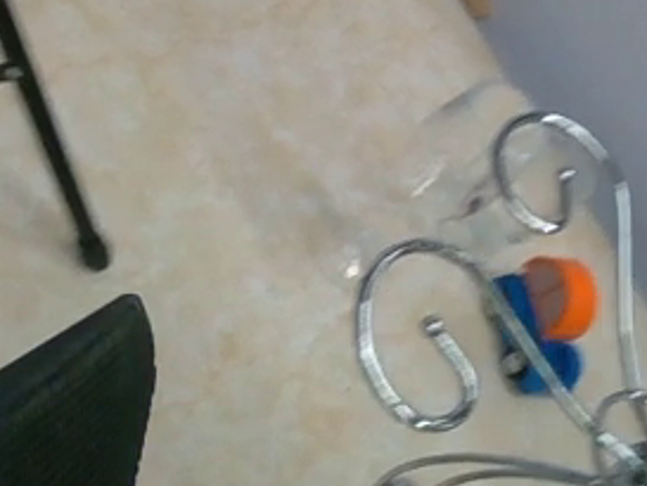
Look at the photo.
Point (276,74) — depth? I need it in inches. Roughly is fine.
About 31 inches.
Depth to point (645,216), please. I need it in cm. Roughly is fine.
About 98 centimeters.
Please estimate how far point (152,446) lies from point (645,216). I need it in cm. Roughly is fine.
About 58 centimeters.
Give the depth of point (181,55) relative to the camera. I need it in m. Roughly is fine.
About 0.76 meters.
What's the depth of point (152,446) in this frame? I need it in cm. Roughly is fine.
About 60 centimeters.
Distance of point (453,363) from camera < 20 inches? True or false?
False.
